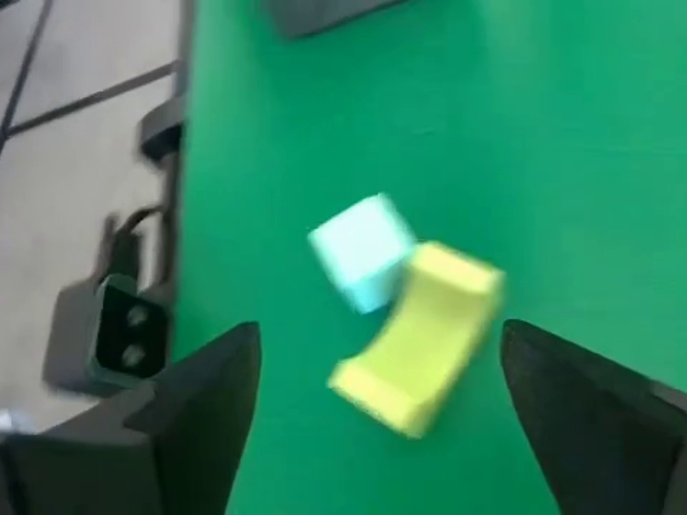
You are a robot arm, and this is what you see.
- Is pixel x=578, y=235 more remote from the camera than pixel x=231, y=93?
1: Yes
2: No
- 2
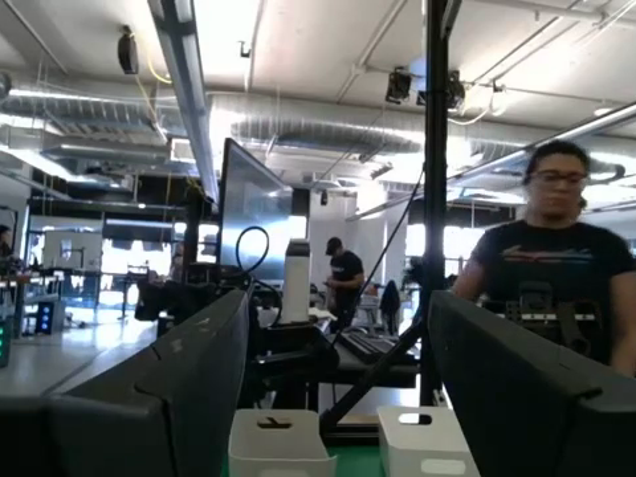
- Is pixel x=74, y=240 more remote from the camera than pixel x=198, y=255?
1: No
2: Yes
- 2
